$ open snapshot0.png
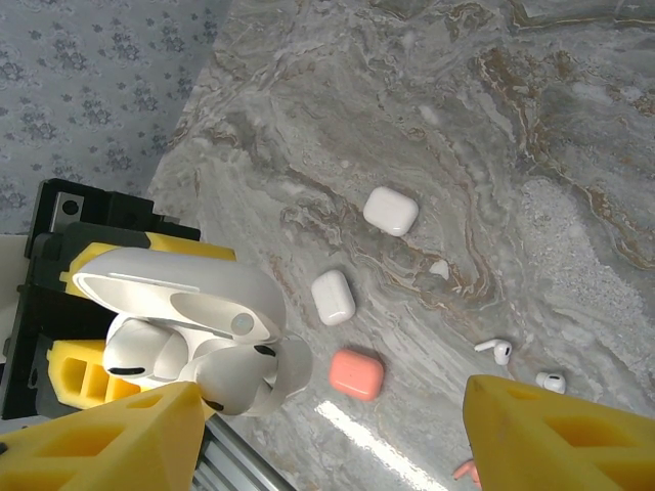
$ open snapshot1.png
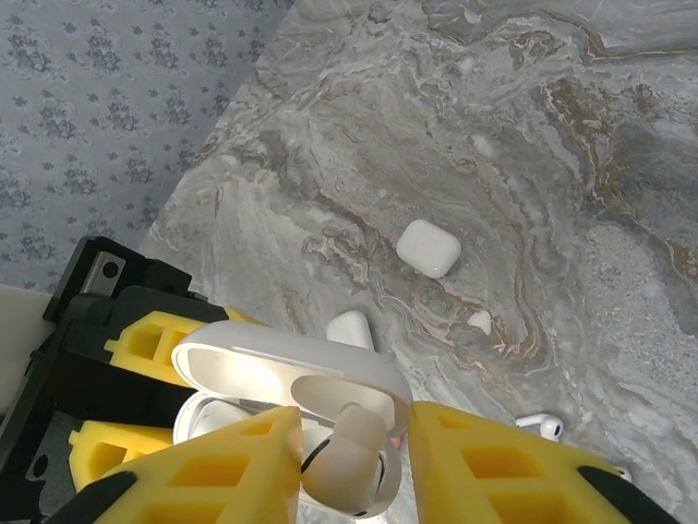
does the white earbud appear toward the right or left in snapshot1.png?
right

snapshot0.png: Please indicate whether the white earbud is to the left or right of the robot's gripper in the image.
right

